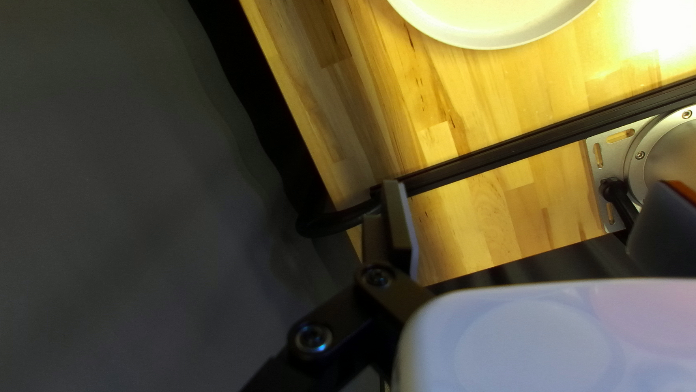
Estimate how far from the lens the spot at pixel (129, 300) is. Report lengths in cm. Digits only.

35

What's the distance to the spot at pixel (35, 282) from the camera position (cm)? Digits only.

29

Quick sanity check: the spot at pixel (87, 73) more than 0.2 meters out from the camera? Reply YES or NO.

YES

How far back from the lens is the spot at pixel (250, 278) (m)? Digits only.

0.49

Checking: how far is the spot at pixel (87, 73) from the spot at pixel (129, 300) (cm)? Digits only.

20

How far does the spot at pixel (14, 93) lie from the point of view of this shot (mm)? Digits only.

313

